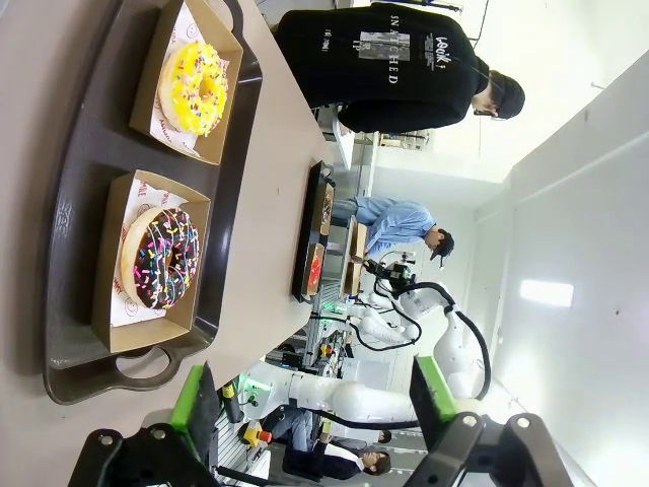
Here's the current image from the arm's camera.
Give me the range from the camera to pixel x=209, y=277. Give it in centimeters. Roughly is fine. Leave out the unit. 46
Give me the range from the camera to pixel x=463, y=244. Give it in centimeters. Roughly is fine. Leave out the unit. 454
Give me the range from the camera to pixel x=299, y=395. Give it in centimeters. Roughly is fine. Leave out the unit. 109
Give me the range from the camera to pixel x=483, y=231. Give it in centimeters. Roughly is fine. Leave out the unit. 436
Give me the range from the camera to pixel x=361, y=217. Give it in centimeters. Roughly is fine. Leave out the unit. 271
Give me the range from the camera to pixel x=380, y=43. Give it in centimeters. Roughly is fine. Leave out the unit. 86
